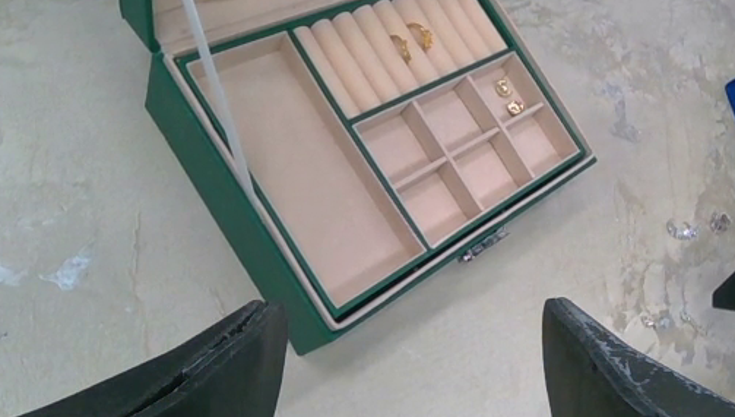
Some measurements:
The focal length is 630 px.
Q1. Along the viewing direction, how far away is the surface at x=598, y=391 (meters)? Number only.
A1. 0.093

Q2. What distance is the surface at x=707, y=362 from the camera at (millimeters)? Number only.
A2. 472

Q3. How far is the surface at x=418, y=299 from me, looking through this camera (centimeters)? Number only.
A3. 40.1

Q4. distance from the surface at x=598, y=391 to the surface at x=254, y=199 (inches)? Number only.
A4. 9.6

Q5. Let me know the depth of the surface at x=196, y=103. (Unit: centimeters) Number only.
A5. 32.4

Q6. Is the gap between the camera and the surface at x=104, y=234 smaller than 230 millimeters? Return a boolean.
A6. false

